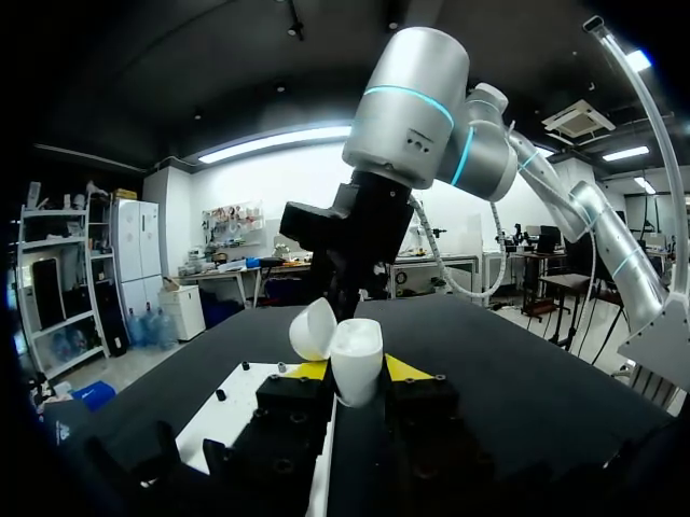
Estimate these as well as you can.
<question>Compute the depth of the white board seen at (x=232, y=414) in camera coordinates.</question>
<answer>Around 18.4 cm.</answer>
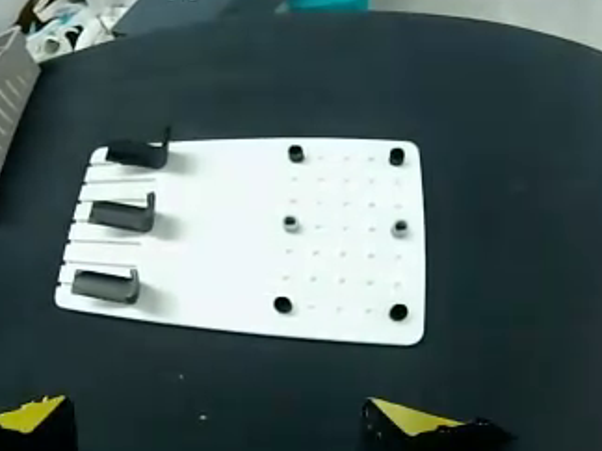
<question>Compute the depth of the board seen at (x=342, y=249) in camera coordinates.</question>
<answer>Around 28.3 cm.</answer>
